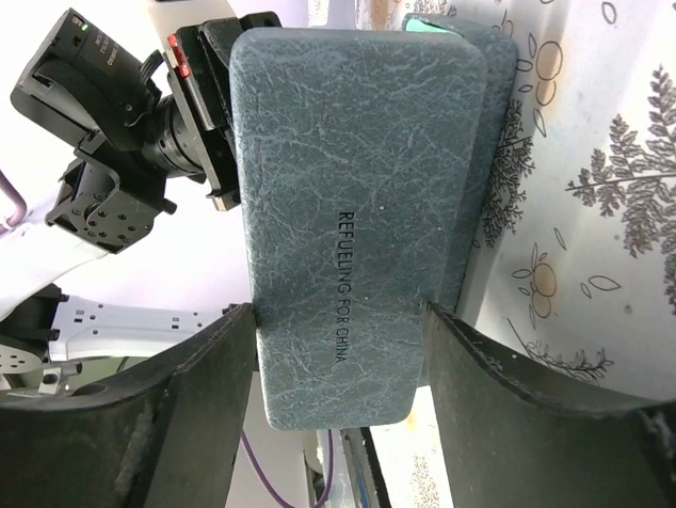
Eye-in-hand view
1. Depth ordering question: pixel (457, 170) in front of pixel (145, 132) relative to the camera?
yes
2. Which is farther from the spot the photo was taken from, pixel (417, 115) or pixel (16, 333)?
Pixel (16, 333), by depth.
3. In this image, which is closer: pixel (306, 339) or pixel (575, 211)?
Pixel (575, 211) is the nearer one.
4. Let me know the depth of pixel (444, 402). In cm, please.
About 11.2 cm.
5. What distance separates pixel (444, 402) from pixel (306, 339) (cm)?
roughly 5.4 cm
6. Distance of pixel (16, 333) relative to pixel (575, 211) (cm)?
~52.4 cm
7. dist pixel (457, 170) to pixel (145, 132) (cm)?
The distance is about 24.2 cm.
